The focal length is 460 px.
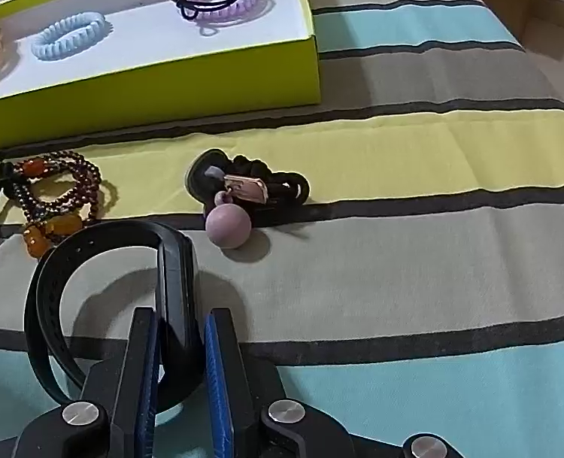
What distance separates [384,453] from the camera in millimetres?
76

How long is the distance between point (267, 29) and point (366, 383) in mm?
197

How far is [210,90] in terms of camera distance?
191 millimetres

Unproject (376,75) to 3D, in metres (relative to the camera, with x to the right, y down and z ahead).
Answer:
(0.047, -0.071, 0.209)

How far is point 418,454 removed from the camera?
7.0 centimetres

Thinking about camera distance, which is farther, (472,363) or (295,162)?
(295,162)

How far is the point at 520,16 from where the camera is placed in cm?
98.6

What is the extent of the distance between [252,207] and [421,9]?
177mm

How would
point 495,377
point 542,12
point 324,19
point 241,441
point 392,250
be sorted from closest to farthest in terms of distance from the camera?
point 241,441
point 495,377
point 392,250
point 324,19
point 542,12

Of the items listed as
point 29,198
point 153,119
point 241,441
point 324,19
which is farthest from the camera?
point 324,19

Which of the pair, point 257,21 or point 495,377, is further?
point 257,21

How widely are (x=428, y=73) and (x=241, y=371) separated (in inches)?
6.82

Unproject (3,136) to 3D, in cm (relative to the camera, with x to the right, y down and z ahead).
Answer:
(-13.9, -4.7, 20.1)

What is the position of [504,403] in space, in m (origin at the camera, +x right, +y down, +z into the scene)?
(0.066, 0.049, 0.116)

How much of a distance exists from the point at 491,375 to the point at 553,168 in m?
0.091

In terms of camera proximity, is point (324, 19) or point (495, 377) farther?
point (324, 19)

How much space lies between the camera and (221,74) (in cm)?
18.4

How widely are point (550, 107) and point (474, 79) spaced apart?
0.041 meters

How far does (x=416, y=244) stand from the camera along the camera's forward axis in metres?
0.152

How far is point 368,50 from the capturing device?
224 millimetres

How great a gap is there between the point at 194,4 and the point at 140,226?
168mm

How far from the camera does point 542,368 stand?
120 millimetres

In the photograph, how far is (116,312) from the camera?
14.6 cm
